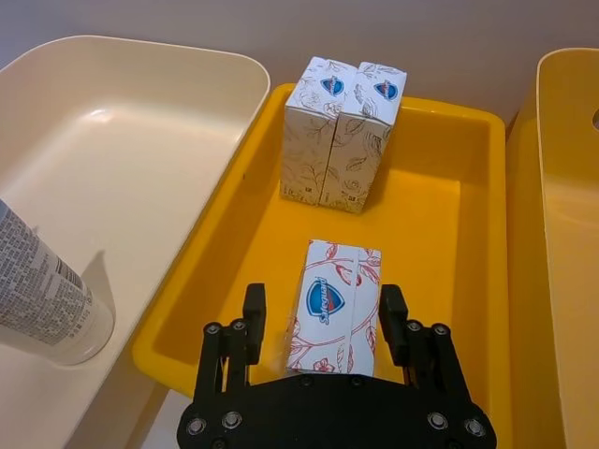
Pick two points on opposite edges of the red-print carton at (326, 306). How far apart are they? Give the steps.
Actual size ≈ 3.4 cm
Endpoints: (298, 304), (377, 310)
Size in the image = √((377 - 298)² + (310 - 304)²) = 79 px
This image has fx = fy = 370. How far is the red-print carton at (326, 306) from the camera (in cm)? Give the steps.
Distance = focal length × actual size / size in the image = 370 × 3.4 / 79 = 15.9 cm
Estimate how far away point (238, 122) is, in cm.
36.8
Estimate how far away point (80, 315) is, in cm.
22.5
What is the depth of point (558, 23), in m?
0.236
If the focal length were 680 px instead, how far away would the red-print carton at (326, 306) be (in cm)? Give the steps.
Distance = focal length × actual size / size in the image = 680 × 3.4 / 79 = 29.3 cm
